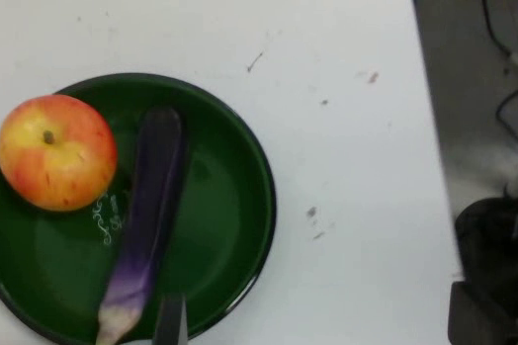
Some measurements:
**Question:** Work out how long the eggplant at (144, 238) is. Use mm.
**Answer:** around 181 mm

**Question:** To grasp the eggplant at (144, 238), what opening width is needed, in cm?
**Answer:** roughly 3.4 cm

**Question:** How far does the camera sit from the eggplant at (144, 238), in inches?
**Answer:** 16.7 in from the camera.

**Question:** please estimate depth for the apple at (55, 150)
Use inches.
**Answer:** The apple at (55, 150) sits about 16.2 in away.

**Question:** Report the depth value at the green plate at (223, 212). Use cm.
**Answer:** It's roughly 46.0 cm from the lens.

